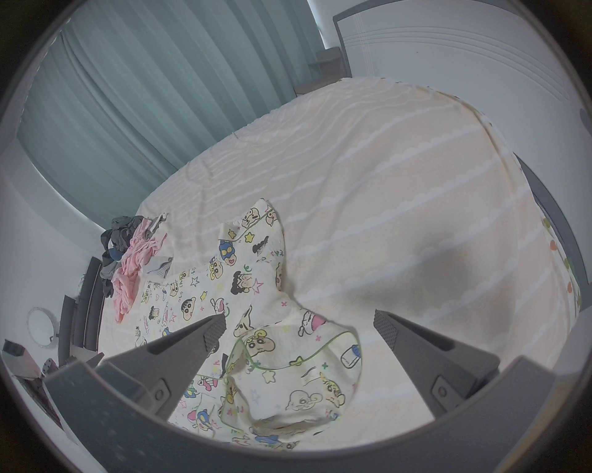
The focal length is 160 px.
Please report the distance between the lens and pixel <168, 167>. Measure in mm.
Around 1183 mm.
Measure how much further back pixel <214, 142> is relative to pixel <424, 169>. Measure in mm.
Around 946 mm.
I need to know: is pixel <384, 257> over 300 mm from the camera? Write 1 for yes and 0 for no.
0
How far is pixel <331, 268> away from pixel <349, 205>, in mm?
Around 109 mm.
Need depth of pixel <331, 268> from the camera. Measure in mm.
Around 236 mm.
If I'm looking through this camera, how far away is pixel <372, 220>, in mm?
Around 232 mm.
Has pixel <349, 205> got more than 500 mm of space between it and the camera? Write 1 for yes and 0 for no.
0
